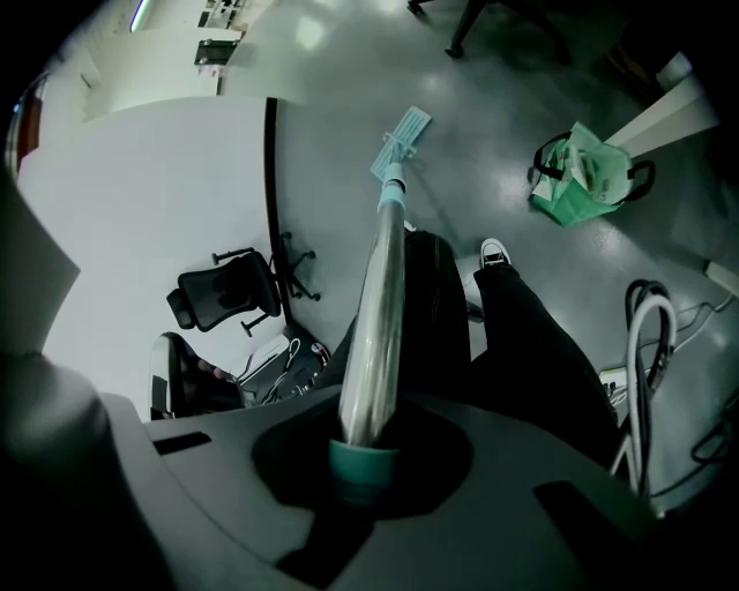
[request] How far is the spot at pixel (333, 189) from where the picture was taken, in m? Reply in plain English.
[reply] The camera is separated from the spot at pixel (333, 189) by 0.750 m.
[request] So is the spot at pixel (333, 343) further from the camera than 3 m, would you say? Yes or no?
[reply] no
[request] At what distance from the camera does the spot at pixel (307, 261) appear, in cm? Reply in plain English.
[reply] The camera is separated from the spot at pixel (307, 261) by 109.7 cm.
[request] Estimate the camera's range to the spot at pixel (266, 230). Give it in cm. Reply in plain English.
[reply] The spot at pixel (266, 230) sits 108.0 cm from the camera.
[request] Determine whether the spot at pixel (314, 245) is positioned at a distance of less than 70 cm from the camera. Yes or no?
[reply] no
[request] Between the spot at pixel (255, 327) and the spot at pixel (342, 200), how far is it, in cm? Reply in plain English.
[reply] The straight-line distance between the spot at pixel (342, 200) and the spot at pixel (255, 327) is 120.8 cm.
